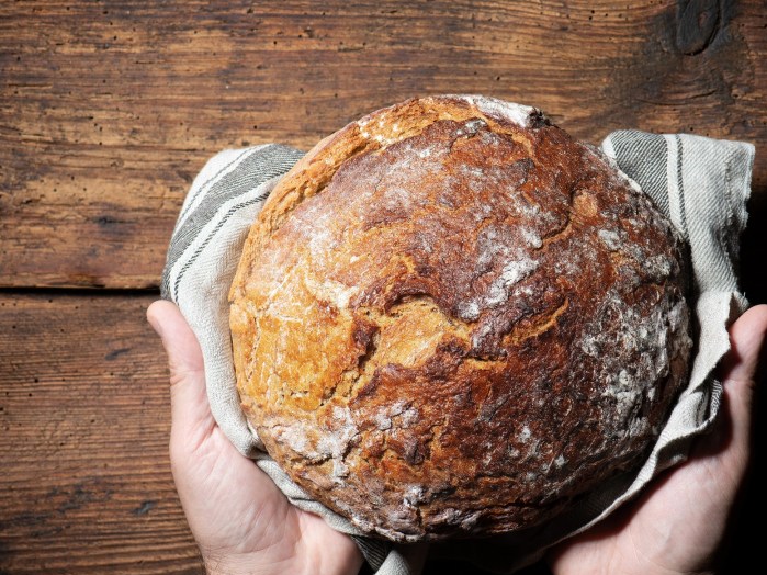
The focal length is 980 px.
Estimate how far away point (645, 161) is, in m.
0.555
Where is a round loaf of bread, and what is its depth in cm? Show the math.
Position in the image: (457, 320)
Endpoints: (236, 350), (684, 291)
Span in pixels = √((684 - 236)² + (350 - 291)²) = 452 px
True span ≈ 21.5 cm
Depth = focal length · true span / span in pixels = 980 · 21.5 / 452 = 46.6 cm
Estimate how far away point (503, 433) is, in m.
0.454
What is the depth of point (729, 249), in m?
0.563
